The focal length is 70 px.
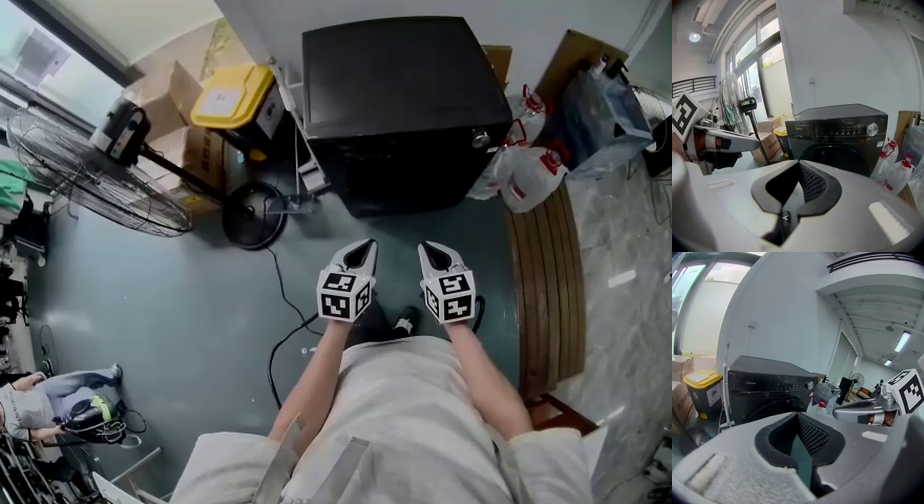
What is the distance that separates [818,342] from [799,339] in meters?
0.495

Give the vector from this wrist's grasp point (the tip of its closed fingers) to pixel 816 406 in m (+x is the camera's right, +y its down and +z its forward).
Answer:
(0.267, 0.374, 0.954)

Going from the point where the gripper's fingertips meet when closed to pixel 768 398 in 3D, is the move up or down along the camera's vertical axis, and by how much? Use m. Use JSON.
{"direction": "down", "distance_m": 0.066}

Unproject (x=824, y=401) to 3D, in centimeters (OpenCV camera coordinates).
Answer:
(42.1, 38.2, 115.5)

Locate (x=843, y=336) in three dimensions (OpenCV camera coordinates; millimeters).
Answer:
(1720, -1549, 2297)

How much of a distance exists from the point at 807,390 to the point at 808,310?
1.377 meters

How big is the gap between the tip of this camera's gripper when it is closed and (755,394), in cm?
31.4

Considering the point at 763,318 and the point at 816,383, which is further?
the point at 763,318

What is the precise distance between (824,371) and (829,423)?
6.711ft

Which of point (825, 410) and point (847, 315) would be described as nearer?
point (825, 410)

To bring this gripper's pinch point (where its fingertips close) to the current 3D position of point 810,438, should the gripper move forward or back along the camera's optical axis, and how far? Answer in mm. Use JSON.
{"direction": "back", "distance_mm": 37}

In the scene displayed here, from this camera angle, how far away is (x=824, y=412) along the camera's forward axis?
1.034 metres

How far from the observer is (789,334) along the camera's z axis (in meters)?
1.044

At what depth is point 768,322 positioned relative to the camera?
2.639 feet

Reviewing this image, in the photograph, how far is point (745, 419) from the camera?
35.8cm

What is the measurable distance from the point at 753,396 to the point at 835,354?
263.4 centimetres

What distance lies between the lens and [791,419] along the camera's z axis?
3.61 inches

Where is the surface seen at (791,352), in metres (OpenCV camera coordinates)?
(-0.116, -0.418, 1.180)

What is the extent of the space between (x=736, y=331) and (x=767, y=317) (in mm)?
434

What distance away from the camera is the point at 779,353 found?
3.514 feet

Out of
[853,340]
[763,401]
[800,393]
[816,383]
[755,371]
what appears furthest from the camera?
[853,340]

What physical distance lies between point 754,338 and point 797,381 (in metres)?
0.837

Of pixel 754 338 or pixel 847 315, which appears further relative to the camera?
pixel 847 315

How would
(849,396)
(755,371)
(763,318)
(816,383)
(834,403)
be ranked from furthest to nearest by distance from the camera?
(849,396), (834,403), (763,318), (816,383), (755,371)

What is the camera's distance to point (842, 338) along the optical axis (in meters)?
2.280

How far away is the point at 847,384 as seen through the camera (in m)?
2.532

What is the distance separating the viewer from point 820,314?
4.005ft
